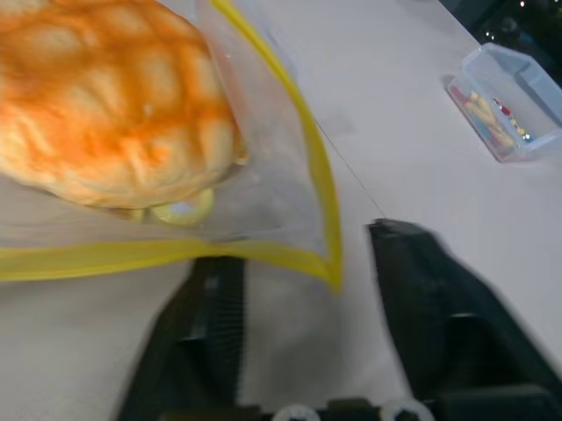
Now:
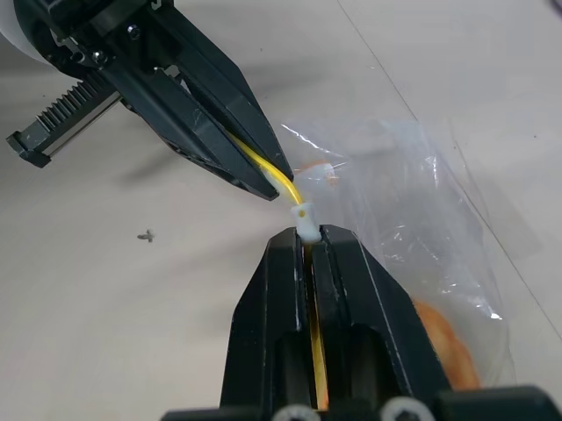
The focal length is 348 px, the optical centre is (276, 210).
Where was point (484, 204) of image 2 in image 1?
[301, 52]
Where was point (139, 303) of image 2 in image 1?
out of view
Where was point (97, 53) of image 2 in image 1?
out of view
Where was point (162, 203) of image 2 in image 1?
out of view
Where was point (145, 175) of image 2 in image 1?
out of view
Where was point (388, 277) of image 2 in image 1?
on the gripper
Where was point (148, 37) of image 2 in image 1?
out of view
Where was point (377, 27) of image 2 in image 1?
out of view
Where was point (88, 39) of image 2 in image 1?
out of view
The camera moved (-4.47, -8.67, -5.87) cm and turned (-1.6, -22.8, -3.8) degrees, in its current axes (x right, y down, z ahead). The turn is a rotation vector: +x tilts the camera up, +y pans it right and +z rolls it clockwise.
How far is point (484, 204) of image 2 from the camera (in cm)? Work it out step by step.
Same point in image 1: (301, 52)
Lens distortion: small
With the camera's turn undone = (301, 52) rotated by (1.6, 22.8, 3.8) degrees = (467, 26)
Disparity in y = 26 − 204 = -178 px
Pixels from centre = 26 − 210 = -184 px
Depth = (focal length × move down − pixels from centre × move ahead) / disparity = (348 × (-8.67) − (-184) × (-5.87)) / (-178) = (-3017.16 − 1080.08) / (-178) = -4097.24 / (-178) = 23.0 cm
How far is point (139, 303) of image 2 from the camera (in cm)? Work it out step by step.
Same point in image 1: out of view, so can't triangulate
Estimated depth ≈ 17.2 cm
